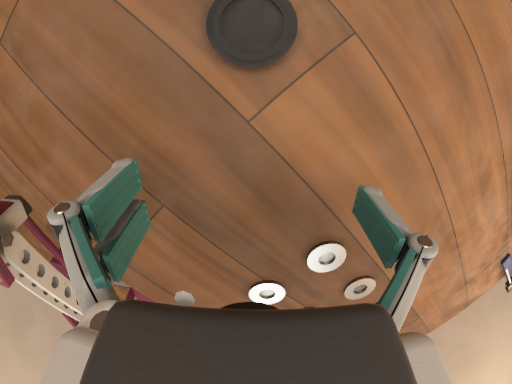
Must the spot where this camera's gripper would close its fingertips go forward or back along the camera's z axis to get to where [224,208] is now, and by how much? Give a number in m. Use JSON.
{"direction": "forward", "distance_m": 0.048}

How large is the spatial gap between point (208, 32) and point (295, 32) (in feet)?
0.161

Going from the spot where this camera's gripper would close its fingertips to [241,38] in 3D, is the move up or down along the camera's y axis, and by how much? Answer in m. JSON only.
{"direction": "up", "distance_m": 0.089}

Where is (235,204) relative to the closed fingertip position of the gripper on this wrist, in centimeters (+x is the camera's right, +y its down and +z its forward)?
(-1.2, 0.7, 4.7)

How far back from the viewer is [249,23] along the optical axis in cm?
11.5

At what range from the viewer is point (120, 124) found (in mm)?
147

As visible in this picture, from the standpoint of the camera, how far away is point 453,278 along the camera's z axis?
245 mm

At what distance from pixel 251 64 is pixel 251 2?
3.8cm

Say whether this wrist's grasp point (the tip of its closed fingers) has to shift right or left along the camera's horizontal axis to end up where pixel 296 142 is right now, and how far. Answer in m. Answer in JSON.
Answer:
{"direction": "right", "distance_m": 0.030}

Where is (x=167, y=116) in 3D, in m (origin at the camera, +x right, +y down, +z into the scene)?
(-0.057, -0.049, 0.146)

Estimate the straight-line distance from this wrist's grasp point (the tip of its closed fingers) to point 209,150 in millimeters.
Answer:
48

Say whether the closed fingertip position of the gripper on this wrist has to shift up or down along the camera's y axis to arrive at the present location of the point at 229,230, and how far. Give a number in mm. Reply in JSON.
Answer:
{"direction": "down", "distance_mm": 28}

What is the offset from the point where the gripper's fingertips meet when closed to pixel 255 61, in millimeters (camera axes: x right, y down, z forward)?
(3, -77, -6)

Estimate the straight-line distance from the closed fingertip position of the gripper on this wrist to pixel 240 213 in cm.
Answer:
5.3

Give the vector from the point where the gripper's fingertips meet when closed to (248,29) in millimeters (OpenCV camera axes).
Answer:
(-1, -93, -16)

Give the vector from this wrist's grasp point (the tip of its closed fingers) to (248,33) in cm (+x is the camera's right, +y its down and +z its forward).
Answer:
(-0.1, -9.1, -1.5)

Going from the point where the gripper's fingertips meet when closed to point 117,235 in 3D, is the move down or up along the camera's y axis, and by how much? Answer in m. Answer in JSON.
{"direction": "down", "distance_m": 0.018}

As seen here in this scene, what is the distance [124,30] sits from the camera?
0.116 metres

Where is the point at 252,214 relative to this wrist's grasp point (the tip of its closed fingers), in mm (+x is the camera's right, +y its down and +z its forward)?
(1, 14, 51)

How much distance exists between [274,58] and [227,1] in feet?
0.143
